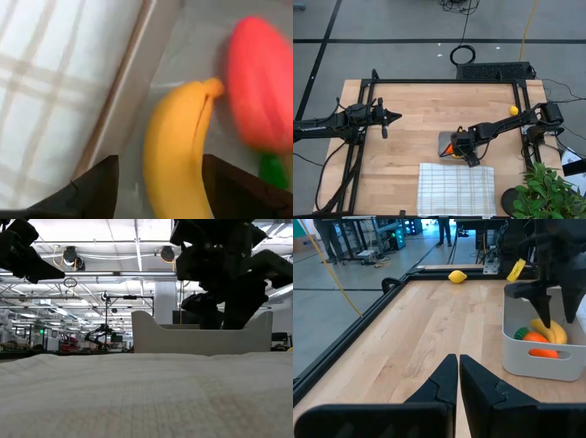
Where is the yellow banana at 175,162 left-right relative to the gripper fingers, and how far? My estimate is 0.7 cm right.
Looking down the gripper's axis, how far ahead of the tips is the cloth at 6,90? 2.9 cm forward.
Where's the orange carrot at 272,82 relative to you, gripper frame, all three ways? I'd say 4.9 cm right, 3.9 cm up and 0.3 cm forward.
